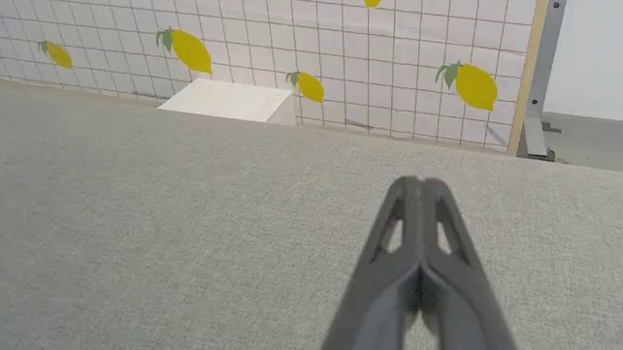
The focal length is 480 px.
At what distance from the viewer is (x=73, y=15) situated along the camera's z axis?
1091mm

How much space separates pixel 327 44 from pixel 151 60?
40.4 centimetres

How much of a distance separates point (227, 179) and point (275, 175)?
0.117ft

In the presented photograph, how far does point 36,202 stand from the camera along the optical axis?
0.380 m

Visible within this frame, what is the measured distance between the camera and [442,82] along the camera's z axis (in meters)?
0.879

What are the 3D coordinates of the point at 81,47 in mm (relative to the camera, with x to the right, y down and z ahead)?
(-495, -282, 1135)

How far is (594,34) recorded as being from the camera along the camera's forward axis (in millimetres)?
893

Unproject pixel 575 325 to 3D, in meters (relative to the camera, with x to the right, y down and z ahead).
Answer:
(0.150, 0.087, 0.255)

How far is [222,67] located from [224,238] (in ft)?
2.492

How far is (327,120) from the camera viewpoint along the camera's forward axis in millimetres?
1009

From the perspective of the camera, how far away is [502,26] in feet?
2.561

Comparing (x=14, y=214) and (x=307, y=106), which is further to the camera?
(x=307, y=106)

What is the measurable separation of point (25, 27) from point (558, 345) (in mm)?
1252

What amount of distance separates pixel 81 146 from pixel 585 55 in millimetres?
935

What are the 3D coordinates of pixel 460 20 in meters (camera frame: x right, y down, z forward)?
(0.262, -0.272, 0.801)

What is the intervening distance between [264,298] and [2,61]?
1.223 metres

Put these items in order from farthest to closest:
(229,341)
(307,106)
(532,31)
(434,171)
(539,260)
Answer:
(307,106)
(532,31)
(434,171)
(539,260)
(229,341)

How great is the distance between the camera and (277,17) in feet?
3.036

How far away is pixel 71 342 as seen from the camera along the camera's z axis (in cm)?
27.9

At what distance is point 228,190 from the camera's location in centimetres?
37.8

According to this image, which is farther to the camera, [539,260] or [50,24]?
[50,24]

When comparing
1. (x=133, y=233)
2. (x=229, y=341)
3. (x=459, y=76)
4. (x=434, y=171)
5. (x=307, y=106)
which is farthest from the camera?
(x=307, y=106)

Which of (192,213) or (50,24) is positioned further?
(50,24)
